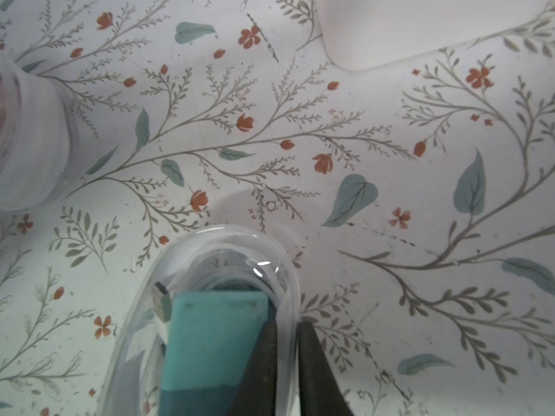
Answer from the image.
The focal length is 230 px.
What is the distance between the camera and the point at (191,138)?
That's 15.6 centimetres.
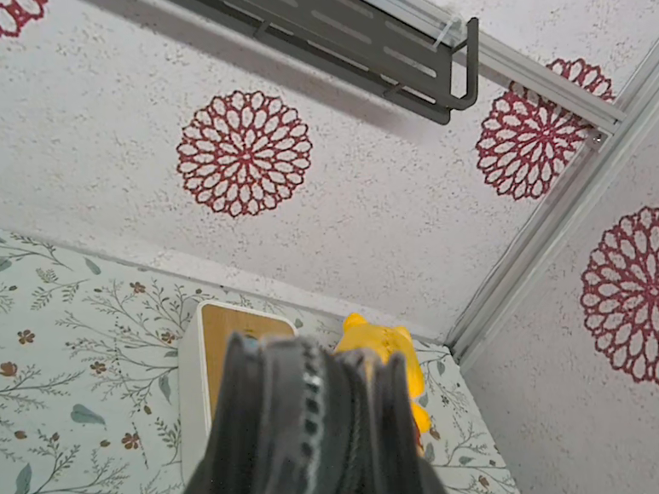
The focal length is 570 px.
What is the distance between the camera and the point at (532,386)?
That's 86.7 centimetres.
